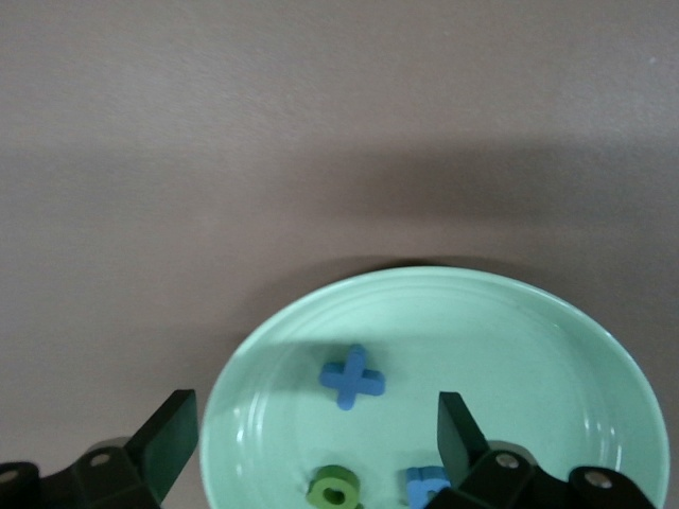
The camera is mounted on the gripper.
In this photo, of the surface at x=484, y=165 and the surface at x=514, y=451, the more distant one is the surface at x=484, y=165.
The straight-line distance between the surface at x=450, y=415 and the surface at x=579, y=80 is 0.136 meters.
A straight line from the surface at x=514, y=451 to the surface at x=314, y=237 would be 0.113 meters long.
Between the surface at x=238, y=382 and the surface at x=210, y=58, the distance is 0.138 meters.
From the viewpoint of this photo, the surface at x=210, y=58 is 0.166 meters away.
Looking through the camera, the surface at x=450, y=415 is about 0.132 meters away.
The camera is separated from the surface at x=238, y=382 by 0.183 meters.
